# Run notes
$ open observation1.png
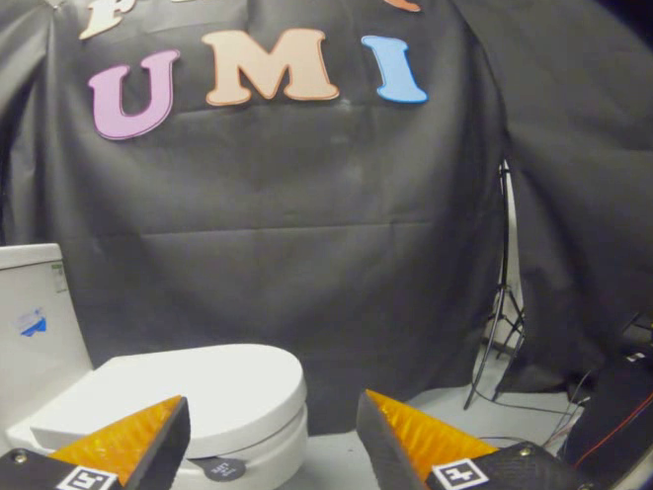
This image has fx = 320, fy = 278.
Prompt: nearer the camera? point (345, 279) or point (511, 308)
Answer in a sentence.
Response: Point (345, 279) is nearer the lens.

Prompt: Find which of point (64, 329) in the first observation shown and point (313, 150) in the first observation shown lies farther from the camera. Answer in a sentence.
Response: That would be point (313, 150) in the first observation shown.

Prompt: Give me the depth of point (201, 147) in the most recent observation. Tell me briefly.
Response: About 801 millimeters.

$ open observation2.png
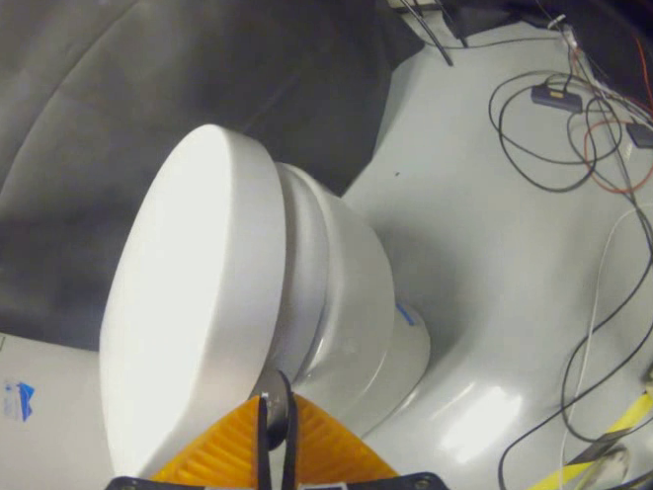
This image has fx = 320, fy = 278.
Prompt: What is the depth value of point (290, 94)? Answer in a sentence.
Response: Its depth is about 621 millimeters.

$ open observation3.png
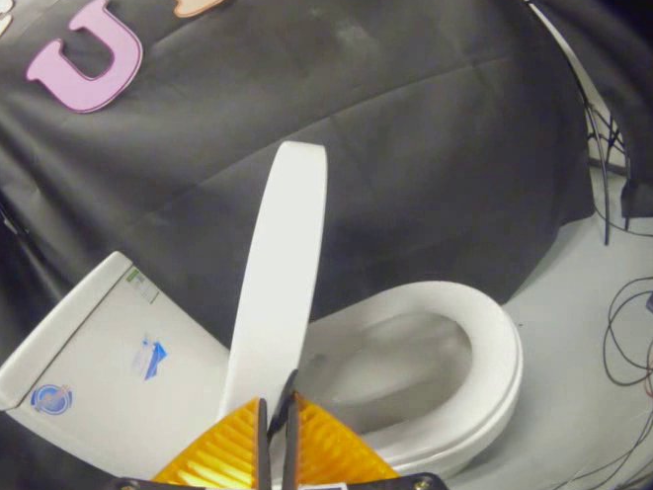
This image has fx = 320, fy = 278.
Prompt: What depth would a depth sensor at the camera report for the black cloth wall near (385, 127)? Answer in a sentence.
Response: Its depth is about 637 millimeters.

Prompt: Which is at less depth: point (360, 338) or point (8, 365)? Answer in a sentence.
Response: Point (8, 365) is closest.

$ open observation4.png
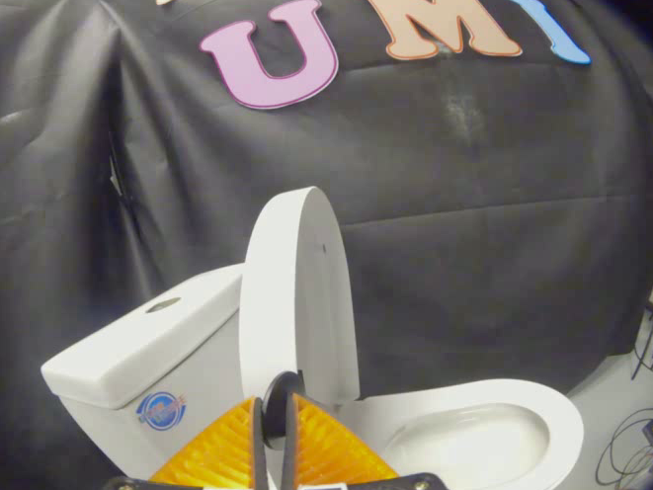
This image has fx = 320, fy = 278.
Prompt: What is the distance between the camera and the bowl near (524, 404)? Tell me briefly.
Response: Estimated at 386 millimeters.

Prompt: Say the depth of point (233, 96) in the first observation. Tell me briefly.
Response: Maybe 784 millimeters.

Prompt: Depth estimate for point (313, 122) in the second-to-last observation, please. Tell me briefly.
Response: Roughly 631 millimeters from the viewpoint.

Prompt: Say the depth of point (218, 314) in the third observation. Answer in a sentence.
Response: It's about 838 millimeters away.

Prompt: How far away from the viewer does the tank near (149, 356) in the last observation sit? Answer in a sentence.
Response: The tank near (149, 356) in the last observation sits about 218 millimeters away.

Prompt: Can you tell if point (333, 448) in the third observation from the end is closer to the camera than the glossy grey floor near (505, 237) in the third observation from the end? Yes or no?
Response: Yes

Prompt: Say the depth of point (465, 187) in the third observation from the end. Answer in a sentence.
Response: Point (465, 187) in the third observation from the end sits about 593 millimeters away.

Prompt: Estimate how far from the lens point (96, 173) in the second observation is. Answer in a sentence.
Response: I'd say 505 millimeters.

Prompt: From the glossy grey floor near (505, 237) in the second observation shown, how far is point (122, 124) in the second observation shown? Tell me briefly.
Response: Just about 718 millimeters.

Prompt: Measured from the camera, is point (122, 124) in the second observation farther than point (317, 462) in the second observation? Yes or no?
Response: Yes

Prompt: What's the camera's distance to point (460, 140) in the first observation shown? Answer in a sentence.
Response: I'd say 870 millimeters.

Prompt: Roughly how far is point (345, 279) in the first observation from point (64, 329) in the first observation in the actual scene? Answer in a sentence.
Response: My estimate is 690 millimeters.

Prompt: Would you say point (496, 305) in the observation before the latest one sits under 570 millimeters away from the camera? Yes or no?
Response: Yes

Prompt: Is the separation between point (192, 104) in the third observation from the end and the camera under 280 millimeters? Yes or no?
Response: No

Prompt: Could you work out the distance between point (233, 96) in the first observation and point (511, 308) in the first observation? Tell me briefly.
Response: Close to 1257 millimeters.

